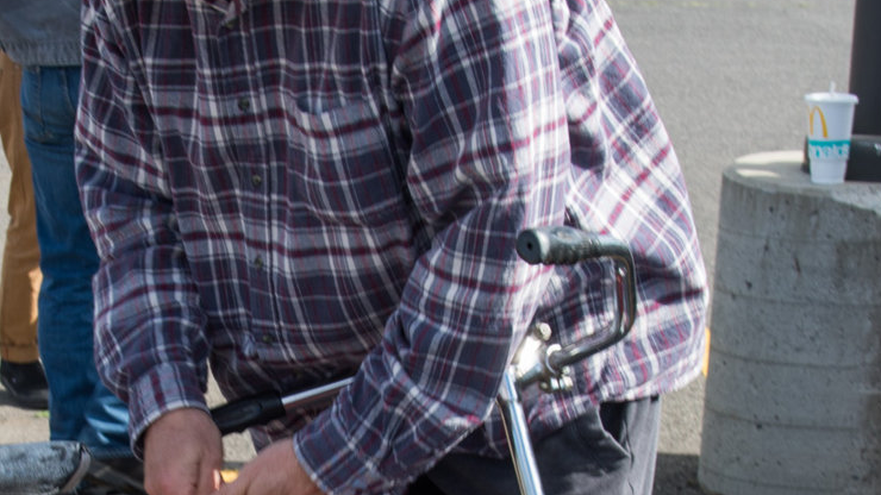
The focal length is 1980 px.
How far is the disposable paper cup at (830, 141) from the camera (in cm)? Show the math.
Endpoints: (830, 89), (830, 183)
Real span ≈ 23.7 cm
Span in pixels = 183 - 89 = 94 px
Depth = focal length · real span / span in pixels = 1980 · 23.7 / 94 = 499.2 cm
